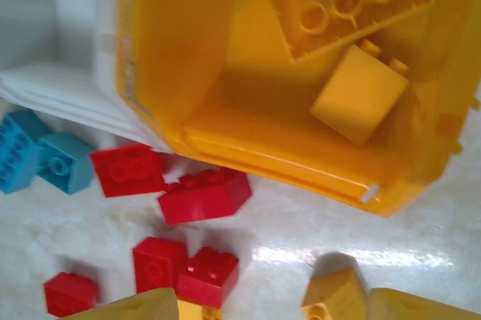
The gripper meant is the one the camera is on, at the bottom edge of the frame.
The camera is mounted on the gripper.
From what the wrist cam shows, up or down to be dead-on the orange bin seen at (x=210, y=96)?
Up.
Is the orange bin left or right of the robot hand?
Left.
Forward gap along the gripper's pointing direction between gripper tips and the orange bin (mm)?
120 mm.
